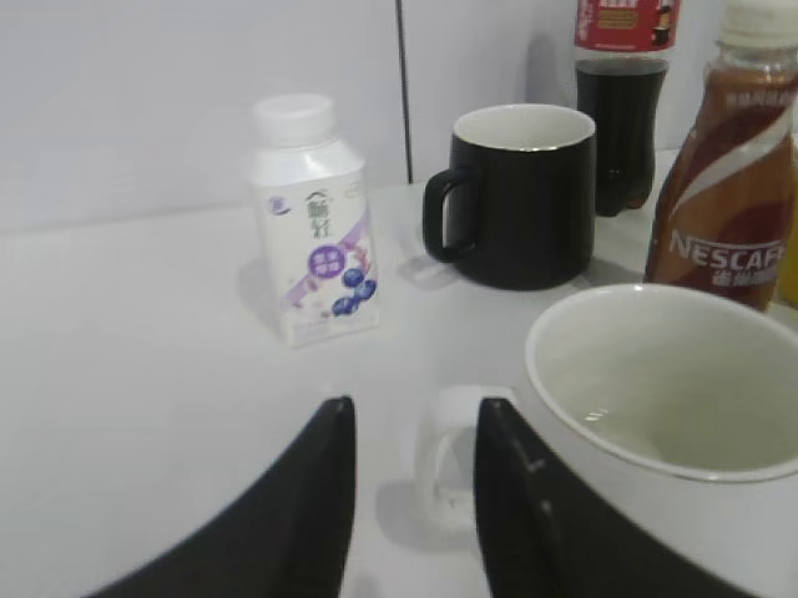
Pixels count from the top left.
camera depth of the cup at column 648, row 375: 0.214 m.
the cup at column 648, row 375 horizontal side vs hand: Right.
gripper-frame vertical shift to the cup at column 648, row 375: Down: 0.036 m.
